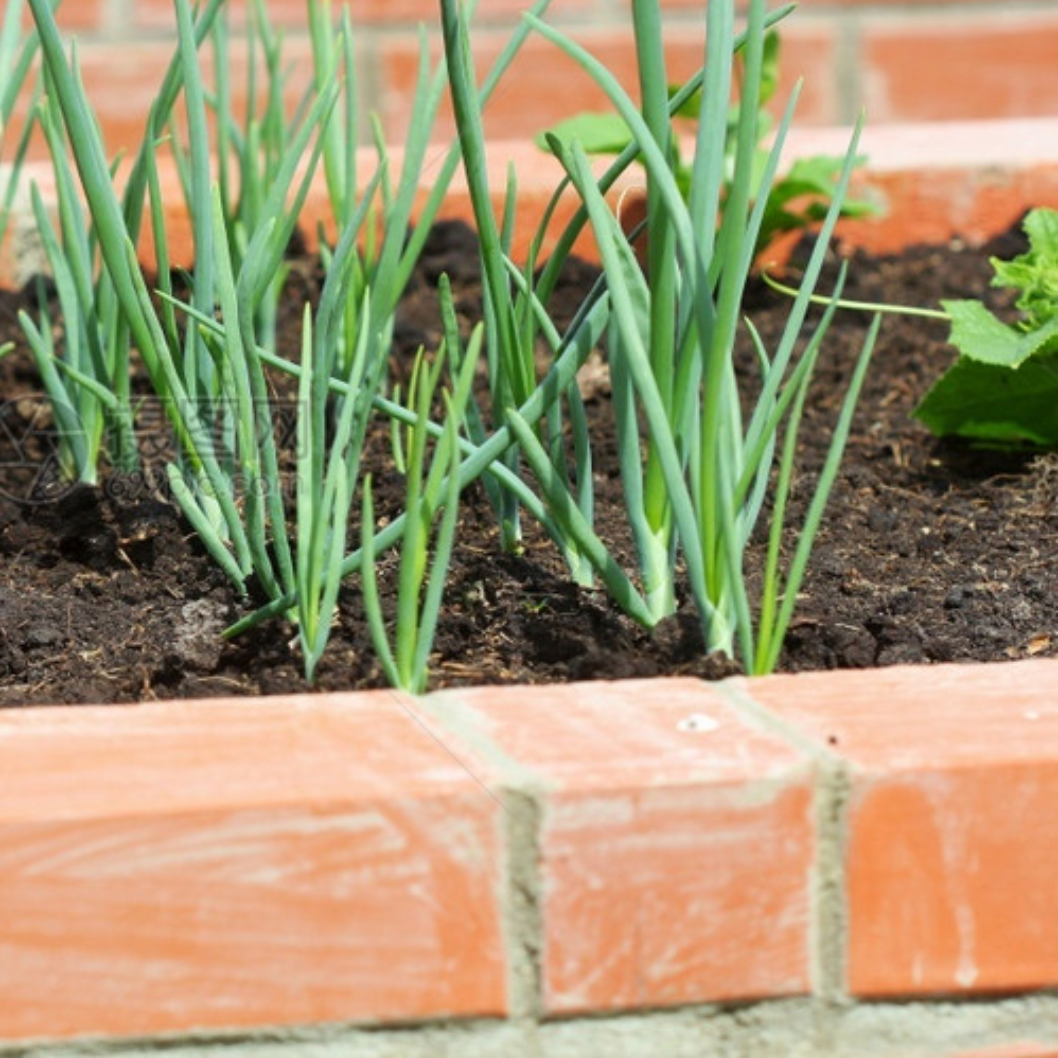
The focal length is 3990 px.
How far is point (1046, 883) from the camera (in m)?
1.024
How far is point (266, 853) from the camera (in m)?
0.990
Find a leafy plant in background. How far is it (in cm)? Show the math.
Position in the image: (785, 191)
Endpoints: (552, 128), (878, 204)
Size in pixels = √((878 - 552)² + (204 - 128)²) = 335 px
Actual size ≈ 13.2 cm
Distance = focal length · actual size / size in pixels = 3990 · 13.2 / 335 = 157.2 cm
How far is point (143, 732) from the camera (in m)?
1.029
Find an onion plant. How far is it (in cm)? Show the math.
Position in the image: (420, 505)
Endpoints: (395, 683), (446, 280)
Size in pixels = √((446 - 395)² + (683 - 280)²) = 406 px
Actual size ≈ 11.0 cm
Distance = focal length · actual size / size in pixels = 3990 · 11.0 / 406 = 108.1 cm
